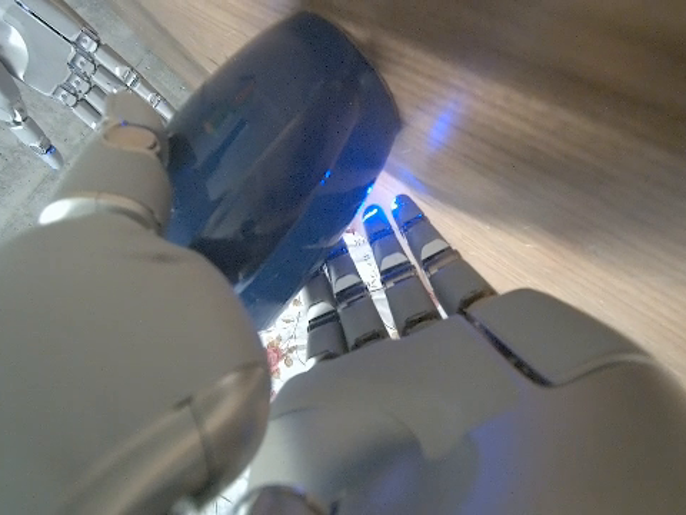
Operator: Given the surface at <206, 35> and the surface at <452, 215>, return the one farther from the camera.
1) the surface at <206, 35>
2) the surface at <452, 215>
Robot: 1
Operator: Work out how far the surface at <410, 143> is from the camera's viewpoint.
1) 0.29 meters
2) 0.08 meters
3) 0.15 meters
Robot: 3
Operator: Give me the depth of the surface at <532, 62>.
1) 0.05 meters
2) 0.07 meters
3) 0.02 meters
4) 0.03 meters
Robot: 2
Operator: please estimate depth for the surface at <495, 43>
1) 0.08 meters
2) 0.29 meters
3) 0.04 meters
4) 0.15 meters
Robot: 1
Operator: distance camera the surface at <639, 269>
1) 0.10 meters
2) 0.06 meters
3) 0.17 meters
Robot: 1
